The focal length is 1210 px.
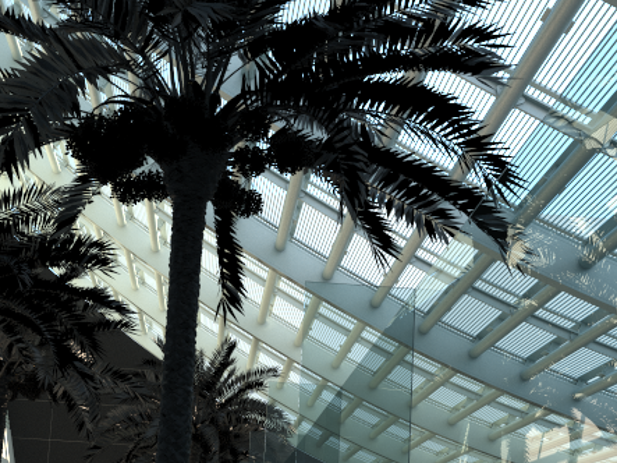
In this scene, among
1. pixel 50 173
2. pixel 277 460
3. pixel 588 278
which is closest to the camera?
pixel 588 278

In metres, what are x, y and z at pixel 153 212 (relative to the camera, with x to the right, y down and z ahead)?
(-3.10, -0.36, 24.43)

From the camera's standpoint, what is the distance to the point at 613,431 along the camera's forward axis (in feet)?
8.97

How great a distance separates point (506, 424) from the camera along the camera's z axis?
12.1 ft

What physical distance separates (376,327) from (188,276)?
11.9ft

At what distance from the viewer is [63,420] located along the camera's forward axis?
38415 millimetres

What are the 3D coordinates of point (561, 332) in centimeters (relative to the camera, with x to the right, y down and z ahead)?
(66, 27, 321)

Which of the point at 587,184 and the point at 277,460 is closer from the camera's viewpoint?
the point at 587,184

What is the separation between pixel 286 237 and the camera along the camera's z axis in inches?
803

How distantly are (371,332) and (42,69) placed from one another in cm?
326

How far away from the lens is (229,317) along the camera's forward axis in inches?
1061

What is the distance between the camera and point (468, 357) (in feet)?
14.2

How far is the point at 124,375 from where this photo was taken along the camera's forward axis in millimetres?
20673

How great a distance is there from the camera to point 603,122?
3038mm

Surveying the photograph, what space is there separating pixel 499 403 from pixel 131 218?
24479 millimetres

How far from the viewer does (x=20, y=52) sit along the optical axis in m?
21.5

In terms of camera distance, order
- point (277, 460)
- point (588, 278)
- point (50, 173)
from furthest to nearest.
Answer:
point (50, 173) → point (277, 460) → point (588, 278)

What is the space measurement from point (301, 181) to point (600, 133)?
14.6m

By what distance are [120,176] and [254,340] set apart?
20128 millimetres

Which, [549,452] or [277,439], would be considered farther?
[277,439]

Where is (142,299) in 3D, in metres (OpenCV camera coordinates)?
(-4.54, 1.86, 33.08)

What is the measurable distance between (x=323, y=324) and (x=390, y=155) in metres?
3.84
